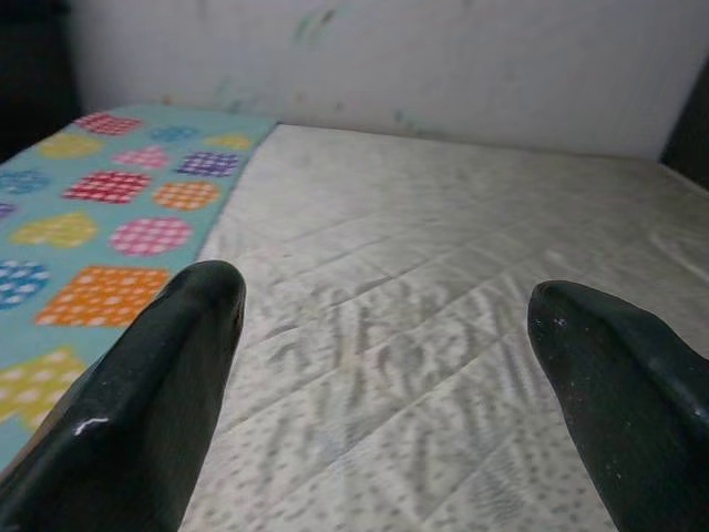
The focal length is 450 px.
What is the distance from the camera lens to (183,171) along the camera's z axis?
0.962 m

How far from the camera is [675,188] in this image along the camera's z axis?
1.212 meters

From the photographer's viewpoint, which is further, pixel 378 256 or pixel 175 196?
pixel 175 196

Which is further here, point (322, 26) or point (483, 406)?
point (322, 26)

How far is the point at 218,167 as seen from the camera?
3.281ft

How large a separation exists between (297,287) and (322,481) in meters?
0.308

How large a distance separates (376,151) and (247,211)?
485 mm

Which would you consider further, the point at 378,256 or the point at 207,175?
the point at 207,175

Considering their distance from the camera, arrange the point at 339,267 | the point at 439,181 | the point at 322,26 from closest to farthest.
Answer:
the point at 339,267 → the point at 439,181 → the point at 322,26

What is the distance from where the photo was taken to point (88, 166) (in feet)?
3.039

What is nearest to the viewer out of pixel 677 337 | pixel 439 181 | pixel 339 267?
pixel 677 337

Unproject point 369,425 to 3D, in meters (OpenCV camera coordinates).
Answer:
(0.012, 0.168, 0.475)

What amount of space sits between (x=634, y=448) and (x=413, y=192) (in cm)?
95.9

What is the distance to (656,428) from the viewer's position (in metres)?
0.062

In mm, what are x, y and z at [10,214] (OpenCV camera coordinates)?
(-585, -87, 751)

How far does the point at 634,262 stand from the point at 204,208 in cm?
81.8

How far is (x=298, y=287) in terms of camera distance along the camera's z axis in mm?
668

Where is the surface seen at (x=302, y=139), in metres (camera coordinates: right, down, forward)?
(-0.151, -0.349, 1.230)

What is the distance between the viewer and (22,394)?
463 mm

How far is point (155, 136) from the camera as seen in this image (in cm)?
109.6

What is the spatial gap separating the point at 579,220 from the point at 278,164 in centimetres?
69.2

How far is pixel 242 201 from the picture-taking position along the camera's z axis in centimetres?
88.3

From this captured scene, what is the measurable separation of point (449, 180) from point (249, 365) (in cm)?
73.9
